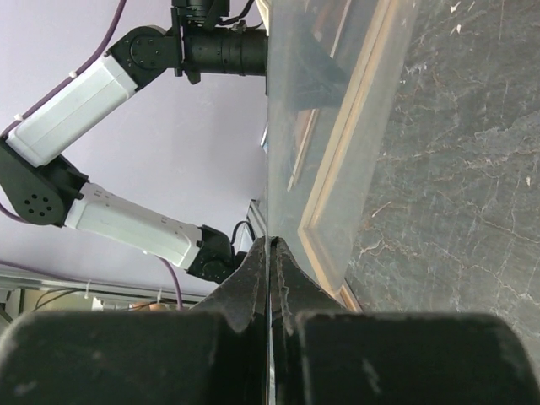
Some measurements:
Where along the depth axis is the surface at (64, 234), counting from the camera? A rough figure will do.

Looking through the camera, the surface at (64, 234) is about 88 cm away.

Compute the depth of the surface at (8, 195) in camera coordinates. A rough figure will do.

The range from the camera to the surface at (8, 195) is 48 cm.

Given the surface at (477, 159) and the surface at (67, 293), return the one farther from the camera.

In this photo, of the surface at (477, 159) and the surface at (67, 293), the more distant one is the surface at (67, 293).

